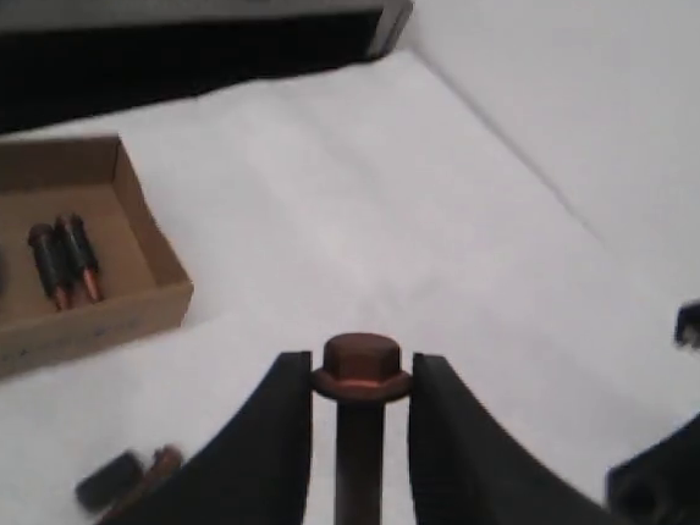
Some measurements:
| the bolt @ (360, 451) depth from viewpoint | 121 mm |
| distant one of the spot at (62, 183), the spot at (507, 142) | the spot at (507, 142) |
| depth at the spot at (345, 26) | 723 mm |
| camera-to-spot at (389, 230) distance | 589 mm |
| more remote of the spot at (291, 449) and the spot at (92, 327) | the spot at (92, 327) |
| the spot at (326, 109) depth (from camera) | 663 mm |
